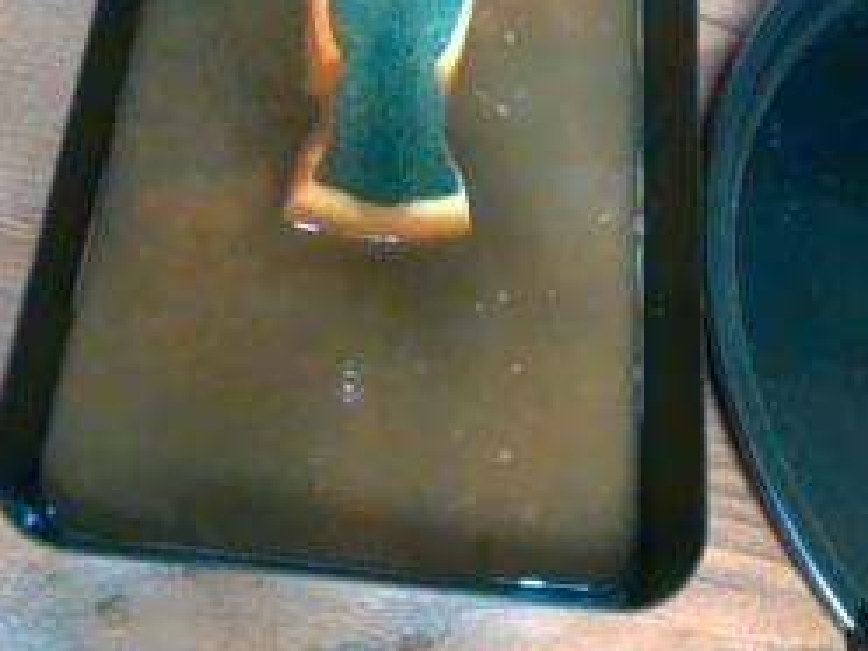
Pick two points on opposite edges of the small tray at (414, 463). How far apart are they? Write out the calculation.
Actual size ≈ 19.3 cm
Edge pixels: (64, 133), (697, 202)
Size in the image = sqrt((697 - 64)^2 + (202 - 133)^2) = 637 px
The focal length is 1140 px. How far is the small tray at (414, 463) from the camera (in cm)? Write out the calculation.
Distance = focal length * actual size / size in the image = 1140 * 19.3 / 637 = 34.5 cm
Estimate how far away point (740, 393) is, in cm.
34.7
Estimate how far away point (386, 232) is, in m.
0.342
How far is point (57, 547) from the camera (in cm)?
29.8
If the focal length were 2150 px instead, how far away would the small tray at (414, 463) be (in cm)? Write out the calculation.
Distance = focal length * actual size / size in the image = 2150 * 19.3 / 637 = 65.1 cm
